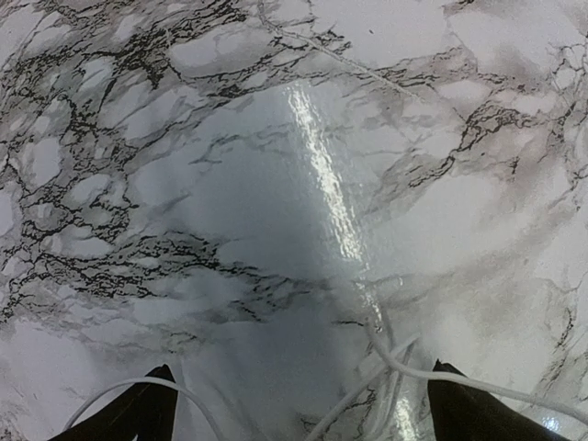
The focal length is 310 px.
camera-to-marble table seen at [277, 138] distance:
10 cm
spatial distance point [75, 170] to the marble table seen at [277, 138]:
8 cm
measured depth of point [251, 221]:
10 cm
